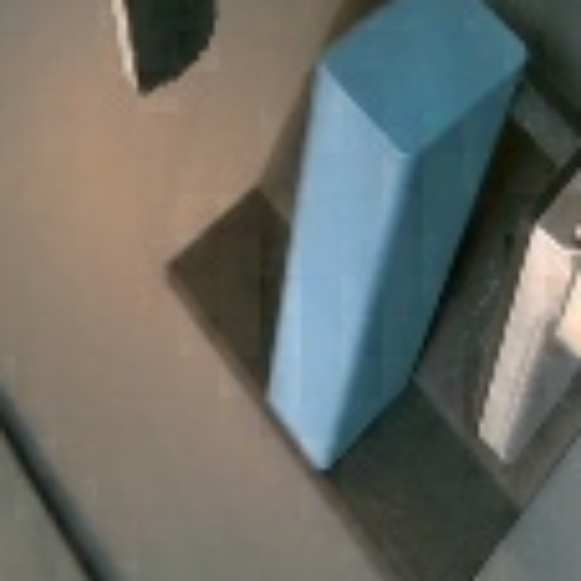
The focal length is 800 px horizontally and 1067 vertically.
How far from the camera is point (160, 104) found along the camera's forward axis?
30.6 centimetres

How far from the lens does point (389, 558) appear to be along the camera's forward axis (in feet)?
0.74

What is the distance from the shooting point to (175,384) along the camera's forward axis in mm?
310

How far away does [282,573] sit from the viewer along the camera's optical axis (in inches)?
11.35

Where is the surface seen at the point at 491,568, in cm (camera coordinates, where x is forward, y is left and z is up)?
(24.7, -6.3, -6.6)

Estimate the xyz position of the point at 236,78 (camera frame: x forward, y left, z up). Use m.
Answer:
(0.288, 0.019, 0.056)

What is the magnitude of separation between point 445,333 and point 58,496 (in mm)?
193

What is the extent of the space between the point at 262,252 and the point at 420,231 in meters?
0.10

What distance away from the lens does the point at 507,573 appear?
0.24 meters

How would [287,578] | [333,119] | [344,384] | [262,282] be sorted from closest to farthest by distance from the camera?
[333,119], [344,384], [262,282], [287,578]

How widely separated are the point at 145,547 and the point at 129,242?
0.309ft

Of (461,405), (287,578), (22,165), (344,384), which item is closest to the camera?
(344,384)

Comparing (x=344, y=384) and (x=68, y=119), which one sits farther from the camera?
(x=68, y=119)

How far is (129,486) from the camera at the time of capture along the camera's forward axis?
1.071 feet

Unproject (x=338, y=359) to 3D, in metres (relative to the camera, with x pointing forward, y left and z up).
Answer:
(0.198, -0.012, -0.013)

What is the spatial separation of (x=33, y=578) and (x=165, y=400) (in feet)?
0.28

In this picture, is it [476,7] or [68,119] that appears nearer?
[476,7]

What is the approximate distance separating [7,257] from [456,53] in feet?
0.82

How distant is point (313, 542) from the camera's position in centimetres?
28.1

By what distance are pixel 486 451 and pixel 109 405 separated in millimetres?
162

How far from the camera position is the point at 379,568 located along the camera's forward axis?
22.7 centimetres

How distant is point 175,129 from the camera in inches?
11.92
